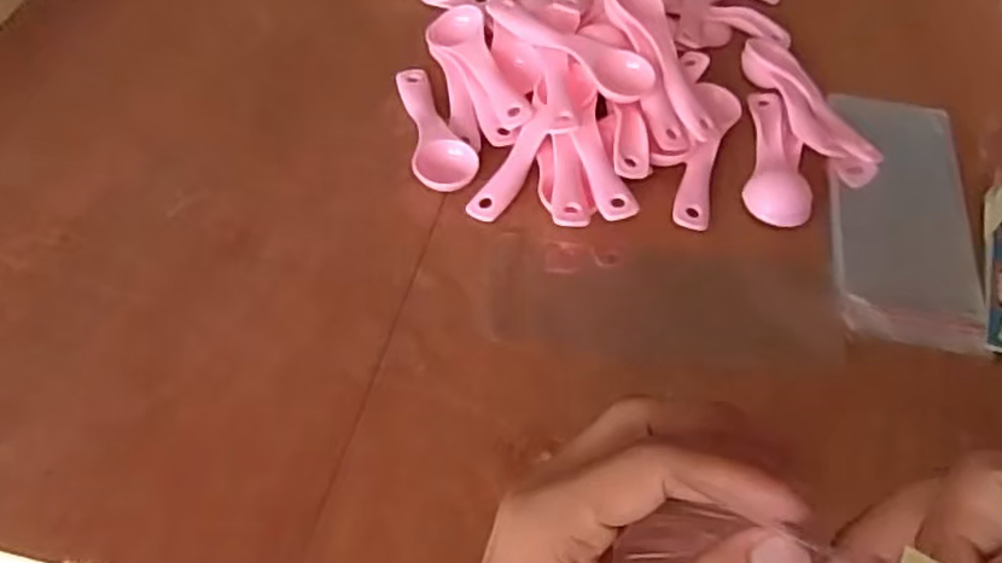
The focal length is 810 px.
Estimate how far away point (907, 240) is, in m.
0.45
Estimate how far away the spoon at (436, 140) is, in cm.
47.7
